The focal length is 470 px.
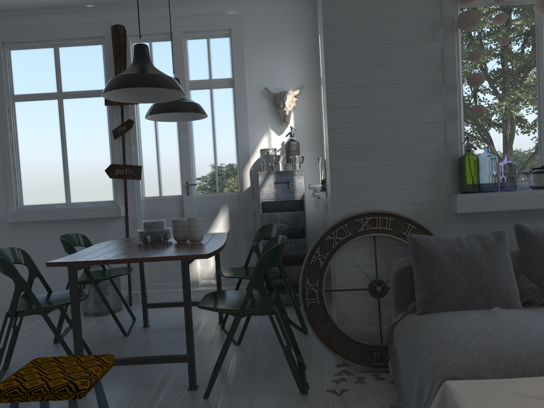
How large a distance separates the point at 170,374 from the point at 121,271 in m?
1.58

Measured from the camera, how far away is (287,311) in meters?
5.08

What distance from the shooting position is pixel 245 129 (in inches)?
229

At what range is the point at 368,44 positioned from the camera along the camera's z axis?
345 cm

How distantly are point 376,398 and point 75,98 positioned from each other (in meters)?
5.04

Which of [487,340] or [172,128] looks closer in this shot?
[487,340]

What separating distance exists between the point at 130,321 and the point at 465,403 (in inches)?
168

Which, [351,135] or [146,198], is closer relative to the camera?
[351,135]

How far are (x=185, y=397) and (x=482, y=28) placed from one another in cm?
337

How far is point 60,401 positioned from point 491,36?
399 cm

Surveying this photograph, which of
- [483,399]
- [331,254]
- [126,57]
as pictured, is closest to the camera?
[483,399]

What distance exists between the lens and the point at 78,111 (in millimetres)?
5918

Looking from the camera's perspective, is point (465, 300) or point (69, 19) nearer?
point (465, 300)

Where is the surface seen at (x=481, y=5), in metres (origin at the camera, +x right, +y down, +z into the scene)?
(1.55, -1.53, 3.48)

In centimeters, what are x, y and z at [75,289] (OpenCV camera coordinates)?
(-133, 52, 318)

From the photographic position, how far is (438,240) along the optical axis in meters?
3.00

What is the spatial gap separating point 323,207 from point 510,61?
1.85m

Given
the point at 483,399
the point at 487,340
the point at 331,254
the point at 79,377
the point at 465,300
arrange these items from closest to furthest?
the point at 483,399 → the point at 79,377 → the point at 487,340 → the point at 465,300 → the point at 331,254

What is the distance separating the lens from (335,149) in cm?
349

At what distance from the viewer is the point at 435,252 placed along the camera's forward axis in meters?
2.93

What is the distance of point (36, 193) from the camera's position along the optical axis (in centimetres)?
599

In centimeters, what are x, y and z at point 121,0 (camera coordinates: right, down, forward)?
(-180, -254, 565)

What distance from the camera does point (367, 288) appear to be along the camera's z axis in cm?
355
